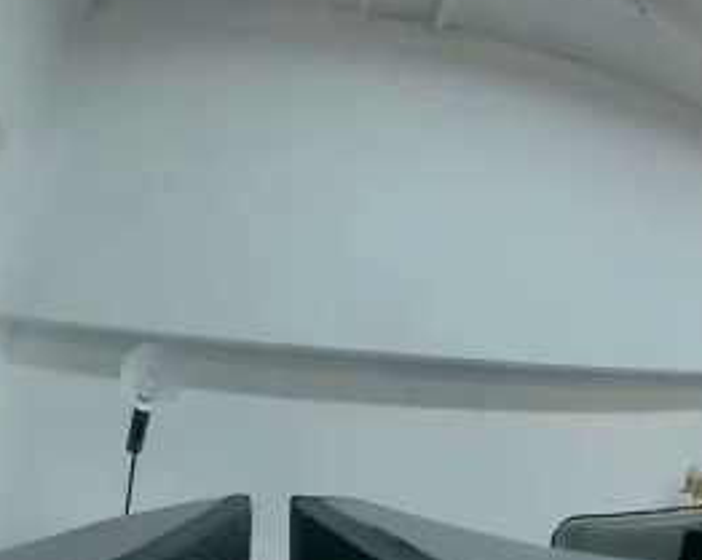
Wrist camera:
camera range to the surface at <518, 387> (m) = 1.47
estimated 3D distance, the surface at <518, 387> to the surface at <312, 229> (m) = 0.96
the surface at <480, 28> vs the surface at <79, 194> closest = surface at <79, 194>
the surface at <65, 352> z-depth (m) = 1.18
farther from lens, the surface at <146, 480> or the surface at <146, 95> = surface at <146, 95>
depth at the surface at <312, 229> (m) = 1.35
